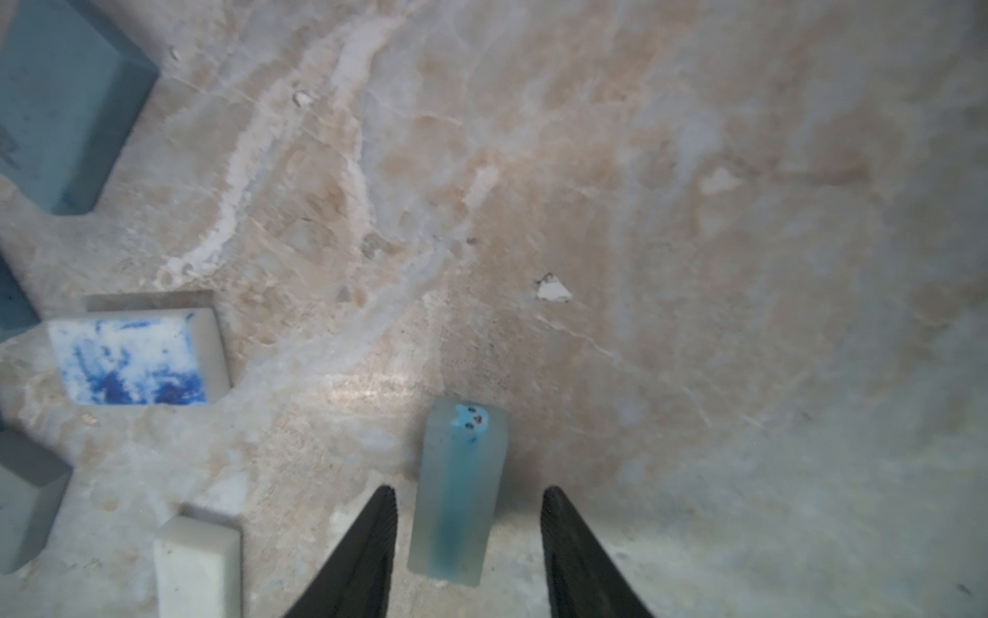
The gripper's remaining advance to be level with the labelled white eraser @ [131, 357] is 16 mm.
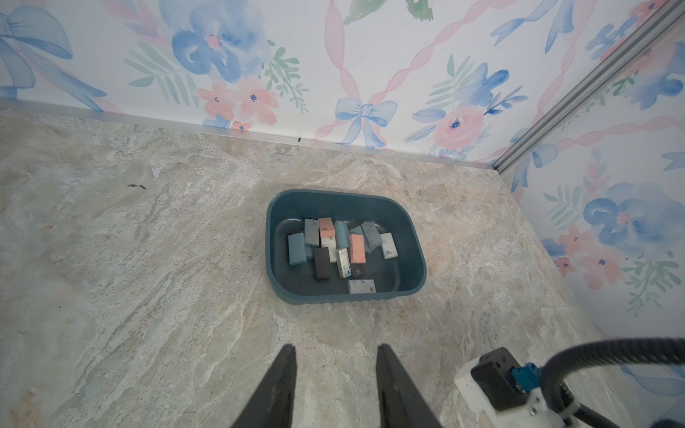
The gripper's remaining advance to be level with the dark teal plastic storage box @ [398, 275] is 272 mm.
